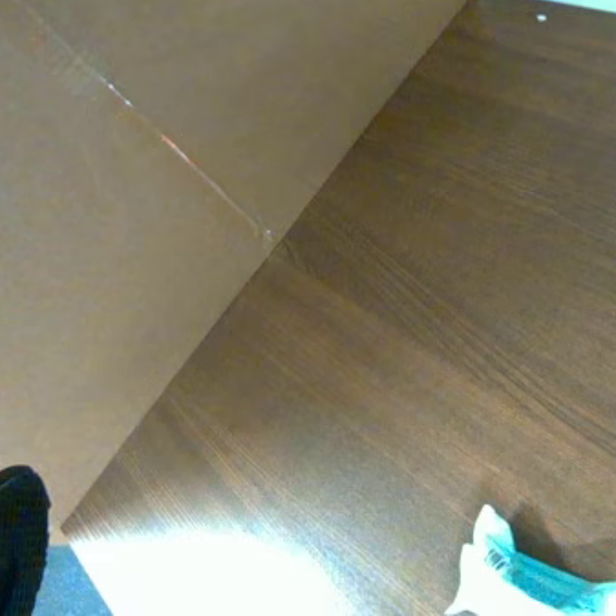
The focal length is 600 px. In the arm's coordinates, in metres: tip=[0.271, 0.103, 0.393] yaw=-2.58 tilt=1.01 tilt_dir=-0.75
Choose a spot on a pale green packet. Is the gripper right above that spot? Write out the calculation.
Pale green packet: at (510, 587)
Spot straight below the gripper: (588, 587)
Gap right in the picture ≈ -0.049 m
Gap up in the picture ≈ -0.001 m
Picture right, in the arm's axes = (cos(yaw), sin(yaw)) = (cos(-2.58), sin(-2.58)) = (-0.846, -0.533)
Picture up, in the arm's axes = (-sin(yaw), cos(yaw)) = (0.533, -0.846)
Move = gap right * picture right + gap up * picture up = -0.049 * (-0.846, -0.533) + (-0.001) * (0.533, -0.846) = (0.041, 0.027) m
Goal = tip + move = (0.271, 0.103) + (0.041, 0.027) = (0.312, 0.130) m
Length of the move = sqrt(0.041^2 + 0.027^2) = 0.049 m
Lined up (within 0.02 m)? 0.049 >= 0.02, so no
